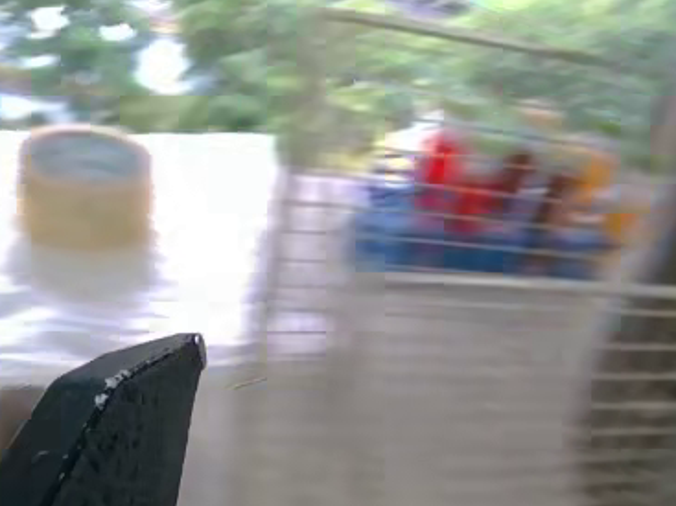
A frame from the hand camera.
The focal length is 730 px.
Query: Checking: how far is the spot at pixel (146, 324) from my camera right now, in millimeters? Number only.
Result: 373
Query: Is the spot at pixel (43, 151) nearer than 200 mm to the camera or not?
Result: No.
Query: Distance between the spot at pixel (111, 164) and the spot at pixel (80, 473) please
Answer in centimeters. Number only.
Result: 38
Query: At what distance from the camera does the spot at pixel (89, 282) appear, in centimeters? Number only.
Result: 39
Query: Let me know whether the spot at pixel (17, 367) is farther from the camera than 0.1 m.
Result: Yes.
